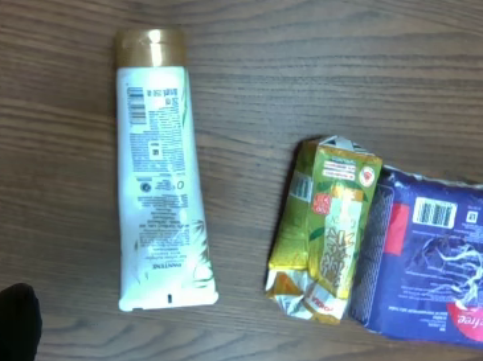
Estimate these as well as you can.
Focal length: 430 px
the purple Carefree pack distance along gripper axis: 19.0 centimeters
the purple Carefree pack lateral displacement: right by 14.4 centimeters
